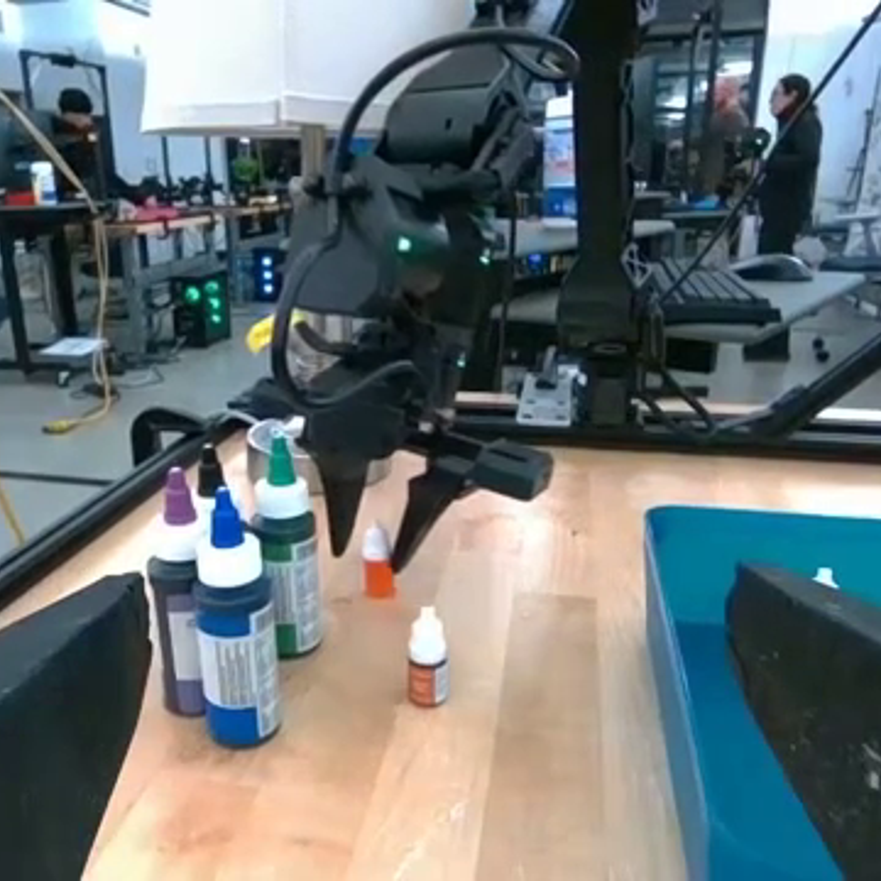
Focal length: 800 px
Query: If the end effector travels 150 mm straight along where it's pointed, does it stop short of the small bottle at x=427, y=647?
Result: yes
